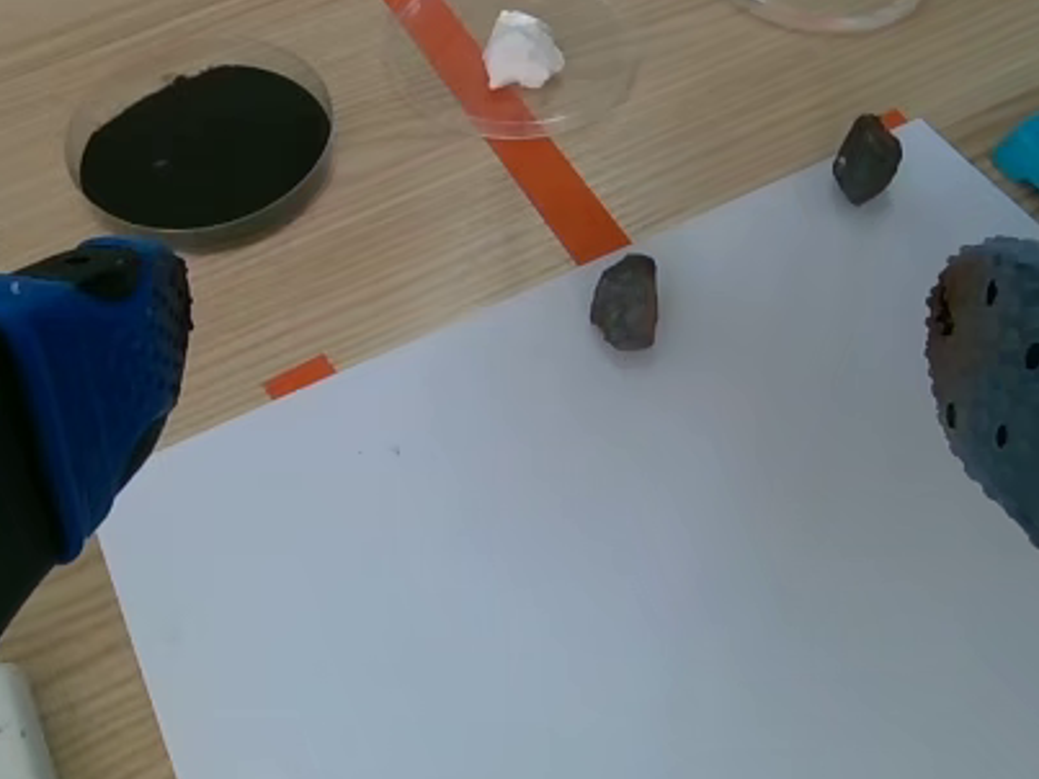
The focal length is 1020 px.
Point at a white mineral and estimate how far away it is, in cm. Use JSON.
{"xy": [527, 50], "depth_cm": 35.6}
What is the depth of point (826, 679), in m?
0.247
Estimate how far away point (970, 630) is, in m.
0.254
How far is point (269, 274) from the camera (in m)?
0.318
